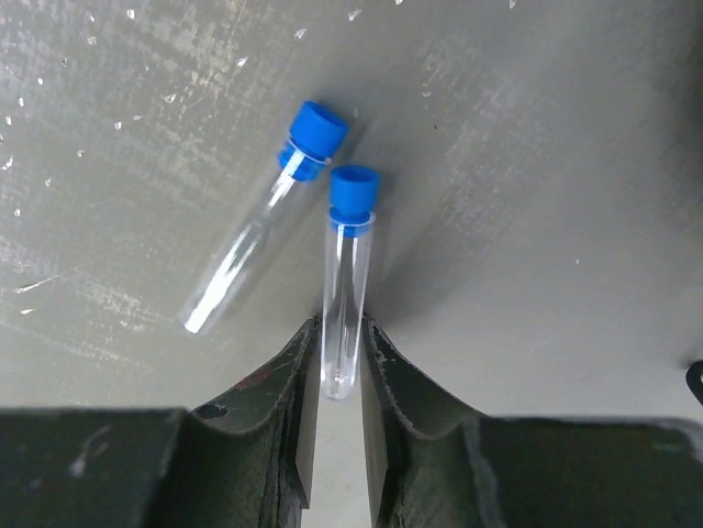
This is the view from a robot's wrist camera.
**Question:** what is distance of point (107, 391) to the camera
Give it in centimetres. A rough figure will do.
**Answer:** 17 cm

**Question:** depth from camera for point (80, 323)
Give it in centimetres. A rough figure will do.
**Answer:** 15 cm

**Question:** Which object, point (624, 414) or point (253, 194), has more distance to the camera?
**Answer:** point (624, 414)

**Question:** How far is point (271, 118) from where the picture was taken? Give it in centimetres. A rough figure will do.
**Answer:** 11 cm

